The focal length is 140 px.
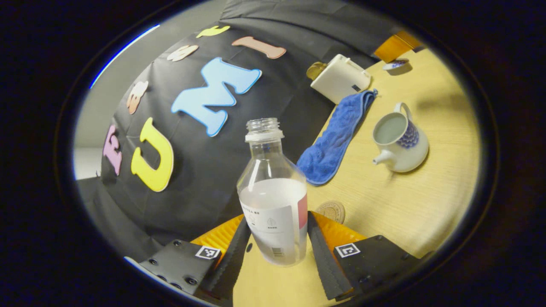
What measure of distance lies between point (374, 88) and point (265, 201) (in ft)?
1.69

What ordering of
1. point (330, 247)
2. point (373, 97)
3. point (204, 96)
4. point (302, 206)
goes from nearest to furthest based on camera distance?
point (330, 247) < point (302, 206) < point (373, 97) < point (204, 96)

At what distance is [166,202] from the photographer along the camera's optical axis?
0.50m

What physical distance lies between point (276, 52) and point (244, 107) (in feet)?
1.33

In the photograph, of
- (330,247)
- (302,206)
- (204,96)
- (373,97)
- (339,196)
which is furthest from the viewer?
(204,96)

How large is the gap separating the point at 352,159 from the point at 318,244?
0.863 feet

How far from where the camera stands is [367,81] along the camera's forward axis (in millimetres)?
340

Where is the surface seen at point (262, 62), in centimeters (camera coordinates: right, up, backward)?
(-5.2, 50.9, -51.4)

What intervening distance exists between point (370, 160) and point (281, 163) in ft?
0.73

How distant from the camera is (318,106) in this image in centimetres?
55.1

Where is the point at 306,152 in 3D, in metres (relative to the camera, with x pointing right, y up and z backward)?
(0.102, 0.008, -0.404)

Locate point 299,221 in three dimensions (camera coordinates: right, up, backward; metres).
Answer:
(0.022, -0.064, -0.100)

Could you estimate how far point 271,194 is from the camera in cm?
9.5

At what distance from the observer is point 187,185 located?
0.51 metres

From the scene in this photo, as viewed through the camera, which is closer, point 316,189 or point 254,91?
point 316,189

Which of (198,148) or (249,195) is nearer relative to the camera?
(249,195)

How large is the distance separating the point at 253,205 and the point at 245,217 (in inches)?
0.97

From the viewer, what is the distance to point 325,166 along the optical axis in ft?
1.08

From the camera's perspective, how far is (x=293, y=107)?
540 millimetres

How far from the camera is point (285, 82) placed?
530 millimetres

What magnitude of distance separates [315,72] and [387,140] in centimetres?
44.0

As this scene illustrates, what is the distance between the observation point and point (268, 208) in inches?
3.63
